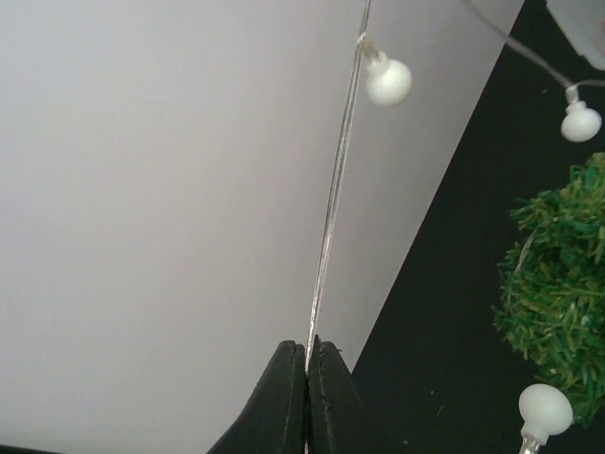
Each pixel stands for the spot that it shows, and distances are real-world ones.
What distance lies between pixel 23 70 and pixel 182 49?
0.197 metres

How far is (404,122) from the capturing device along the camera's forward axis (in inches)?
28.08

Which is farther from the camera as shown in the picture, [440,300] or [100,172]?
[440,300]

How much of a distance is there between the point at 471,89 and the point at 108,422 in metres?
0.850

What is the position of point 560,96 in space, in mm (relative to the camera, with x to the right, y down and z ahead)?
(404, -204, 609)

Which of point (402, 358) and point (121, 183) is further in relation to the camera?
point (402, 358)

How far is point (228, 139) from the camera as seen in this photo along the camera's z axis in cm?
59.9

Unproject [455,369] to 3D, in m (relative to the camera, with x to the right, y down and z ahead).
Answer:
(0.221, 0.206, 0.569)

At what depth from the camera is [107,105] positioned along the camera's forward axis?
0.531 metres

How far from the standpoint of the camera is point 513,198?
60.7 cm

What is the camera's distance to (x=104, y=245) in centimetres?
55.6

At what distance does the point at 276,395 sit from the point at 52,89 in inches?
22.65

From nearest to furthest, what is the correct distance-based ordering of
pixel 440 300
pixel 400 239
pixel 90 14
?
pixel 90 14
pixel 440 300
pixel 400 239

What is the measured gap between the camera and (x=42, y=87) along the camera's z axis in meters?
0.499

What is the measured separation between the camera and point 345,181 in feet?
2.249

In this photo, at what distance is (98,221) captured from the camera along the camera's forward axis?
54.8 centimetres

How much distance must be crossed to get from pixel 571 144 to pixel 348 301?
0.430 metres

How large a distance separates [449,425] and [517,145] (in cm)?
44.6

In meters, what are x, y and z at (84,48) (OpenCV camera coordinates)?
(-0.281, -0.231, 0.510)

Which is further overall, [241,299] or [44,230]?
[241,299]

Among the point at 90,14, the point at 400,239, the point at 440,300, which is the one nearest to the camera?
the point at 90,14

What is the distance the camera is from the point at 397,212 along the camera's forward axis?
738 millimetres

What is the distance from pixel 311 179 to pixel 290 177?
0.125ft
